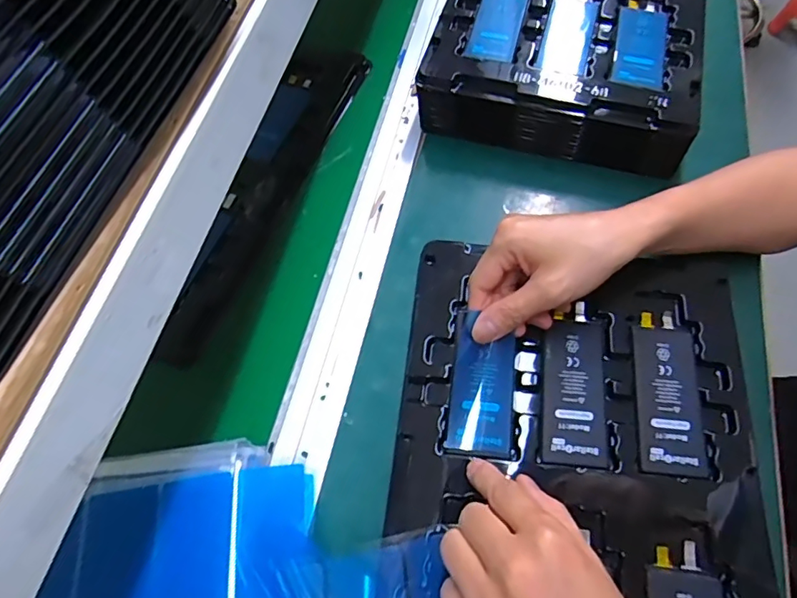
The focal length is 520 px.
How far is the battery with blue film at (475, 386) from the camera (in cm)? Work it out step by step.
Edge pixels: (475, 312), (457, 454)
Real span ≈ 9.9 cm
Span in the image = √((475 − 457)² + (454 − 312)²) = 143 px
Distance from the camera = focal length × real span / span in the image = 520 × 9.9 / 143 = 36.0 cm
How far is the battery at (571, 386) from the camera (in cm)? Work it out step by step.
Edge pixels: (575, 322), (575, 467)
Real span ≈ 10.0 cm
Span in the image = 467 − 322 = 145 px
Distance from the camera = focal length × real span / span in the image = 520 × 10.0 / 145 = 35.9 cm
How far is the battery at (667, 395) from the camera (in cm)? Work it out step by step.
Edge pixels: (652, 313), (665, 475)
Real span ≈ 11.0 cm
Span in the image = √((665 − 652)² + (475 − 313)²) = 163 px
Distance from the camera = focal length × real span / span in the image = 520 × 11.0 / 163 = 35.1 cm
